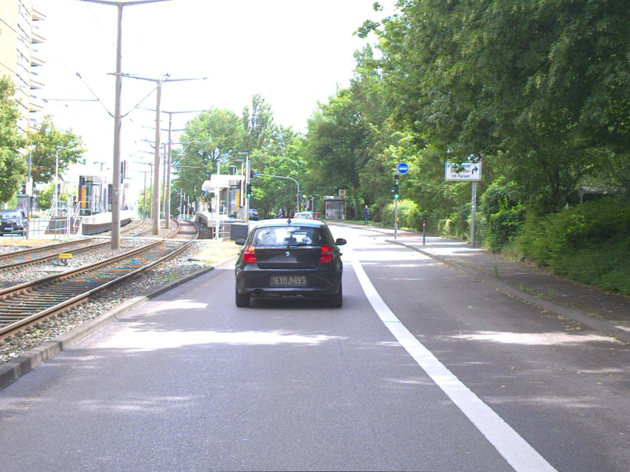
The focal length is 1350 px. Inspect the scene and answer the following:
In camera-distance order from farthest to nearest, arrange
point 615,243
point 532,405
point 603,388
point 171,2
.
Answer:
point 171,2
point 615,243
point 603,388
point 532,405

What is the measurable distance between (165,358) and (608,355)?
488cm

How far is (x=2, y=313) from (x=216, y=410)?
1111 centimetres

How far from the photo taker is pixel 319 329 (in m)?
17.6

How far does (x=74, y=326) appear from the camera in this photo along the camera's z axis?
1728 cm

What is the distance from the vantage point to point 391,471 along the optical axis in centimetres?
804

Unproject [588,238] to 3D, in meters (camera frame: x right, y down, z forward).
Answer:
(6.42, 0.07, 31.70)

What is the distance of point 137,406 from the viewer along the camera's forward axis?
419 inches

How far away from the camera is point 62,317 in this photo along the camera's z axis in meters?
19.4

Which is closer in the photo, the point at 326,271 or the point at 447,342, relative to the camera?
the point at 447,342

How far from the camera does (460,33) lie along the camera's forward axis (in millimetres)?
21201

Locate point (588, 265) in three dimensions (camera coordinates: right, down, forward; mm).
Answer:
(5797, 624, 28653)

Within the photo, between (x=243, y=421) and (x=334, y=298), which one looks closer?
(x=243, y=421)

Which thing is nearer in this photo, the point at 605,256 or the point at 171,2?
the point at 605,256

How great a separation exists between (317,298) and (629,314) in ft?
15.7

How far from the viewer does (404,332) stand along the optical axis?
17.3 meters

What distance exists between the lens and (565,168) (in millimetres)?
36046

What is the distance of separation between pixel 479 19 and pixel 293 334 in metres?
6.78

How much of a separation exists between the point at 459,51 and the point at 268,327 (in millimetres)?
6444

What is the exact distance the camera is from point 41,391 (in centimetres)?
1132

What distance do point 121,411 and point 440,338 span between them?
6.89m

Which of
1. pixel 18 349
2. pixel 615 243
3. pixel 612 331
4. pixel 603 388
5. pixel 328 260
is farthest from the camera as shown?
pixel 615 243

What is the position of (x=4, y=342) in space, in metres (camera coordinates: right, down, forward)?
(-3.58, 1.21, 15.54)
